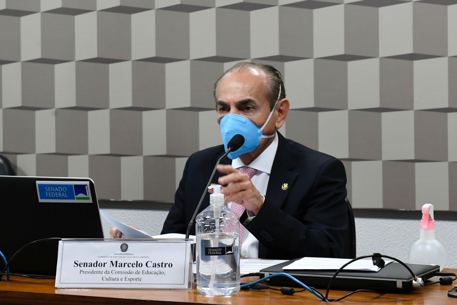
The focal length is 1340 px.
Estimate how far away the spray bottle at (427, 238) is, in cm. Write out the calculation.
Edge pixels: (431, 204), (415, 263)
Real size ~ 12.6 cm
Size in pixels = sqrt((431 - 415)**2 + (263 - 204)**2) = 61 px
Depth = focal length * real size / size in pixels = 1340 * 12.6 / 61 = 276.8 cm
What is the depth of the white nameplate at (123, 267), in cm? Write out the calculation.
Edge pixels: (56, 263), (192, 264)
Real size ~ 26.4 cm
Size in pixels = sqrt((192 - 56)**2 + (264 - 263)**2) = 136 px
Depth = focal length * real size / size in pixels = 1340 * 26.4 / 136 = 260.1 cm
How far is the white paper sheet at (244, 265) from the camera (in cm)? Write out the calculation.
Edge pixels: (193, 262), (282, 262)
Real size ~ 18.7 cm
Size in pixels = 282 - 193 = 89 px
Depth = focal length * real size / size in pixels = 1340 * 18.7 / 89 = 281.6 cm
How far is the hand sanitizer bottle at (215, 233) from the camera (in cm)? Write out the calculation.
Edge pixels: (218, 184), (217, 295)
Real size ~ 21.0 cm
Size in pixels = sqrt((218 - 217)**2 + (295 - 184)**2) = 111 px
Depth = focal length * real size / size in pixels = 1340 * 21.0 / 111 = 253.5 cm
